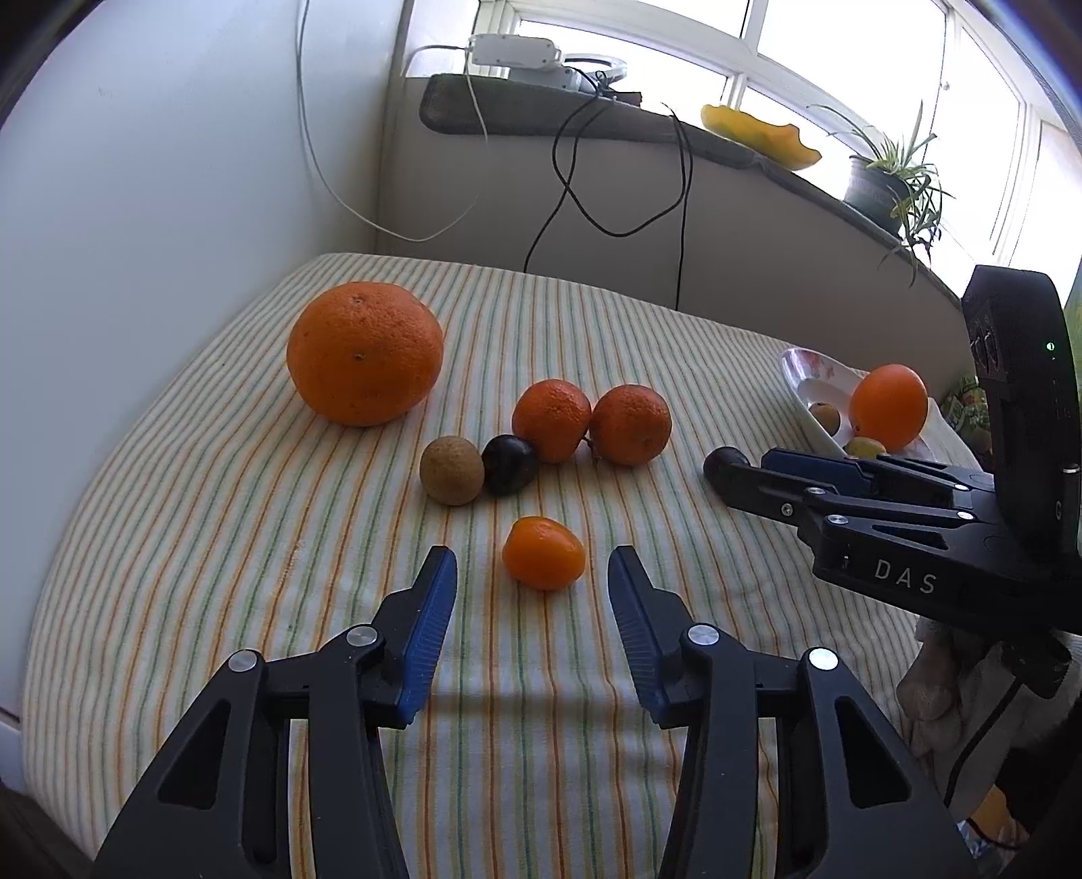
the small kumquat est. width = 3 centimetres
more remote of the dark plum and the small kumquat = the dark plum
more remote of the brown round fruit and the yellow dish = the yellow dish
